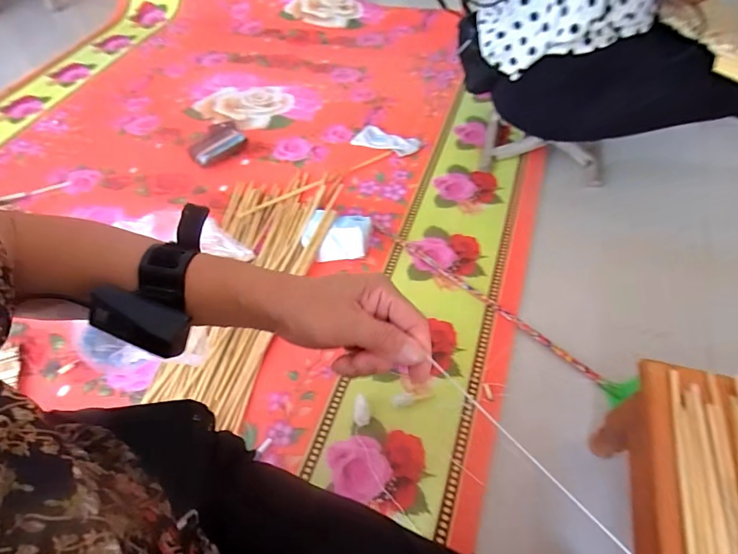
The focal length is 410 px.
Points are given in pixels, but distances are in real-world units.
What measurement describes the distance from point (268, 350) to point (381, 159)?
0.63 m

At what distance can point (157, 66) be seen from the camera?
4.779 ft

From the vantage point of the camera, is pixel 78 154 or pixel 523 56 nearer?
pixel 523 56

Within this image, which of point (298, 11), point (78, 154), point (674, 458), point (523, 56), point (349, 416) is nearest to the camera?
point (674, 458)

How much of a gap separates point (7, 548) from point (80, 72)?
1682 millimetres

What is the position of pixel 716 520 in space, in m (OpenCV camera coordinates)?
(0.333, 0.235, 0.392)

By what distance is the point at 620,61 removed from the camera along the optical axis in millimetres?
793

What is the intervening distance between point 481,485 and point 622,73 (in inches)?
31.32

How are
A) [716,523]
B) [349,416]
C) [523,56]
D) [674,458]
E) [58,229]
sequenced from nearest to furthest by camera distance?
1. [58,229]
2. [716,523]
3. [674,458]
4. [349,416]
5. [523,56]

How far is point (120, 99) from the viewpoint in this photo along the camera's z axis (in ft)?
4.29

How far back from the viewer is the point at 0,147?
3.998 ft

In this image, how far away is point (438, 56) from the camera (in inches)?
56.16

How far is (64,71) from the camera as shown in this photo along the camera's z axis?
4.573 ft

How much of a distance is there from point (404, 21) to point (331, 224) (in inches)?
43.64

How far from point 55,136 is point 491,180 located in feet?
4.14

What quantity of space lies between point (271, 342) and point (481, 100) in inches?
37.28

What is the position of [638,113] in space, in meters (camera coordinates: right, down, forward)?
(0.562, -0.338, 0.884)

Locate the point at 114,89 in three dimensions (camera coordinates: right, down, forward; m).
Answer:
(-0.820, -0.600, 1.342)

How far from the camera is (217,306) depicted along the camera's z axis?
32.6 centimetres

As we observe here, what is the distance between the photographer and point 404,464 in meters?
0.66

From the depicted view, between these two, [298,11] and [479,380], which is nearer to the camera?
[479,380]

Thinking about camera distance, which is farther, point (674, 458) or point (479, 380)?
point (479, 380)

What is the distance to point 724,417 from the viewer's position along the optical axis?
1.484 ft
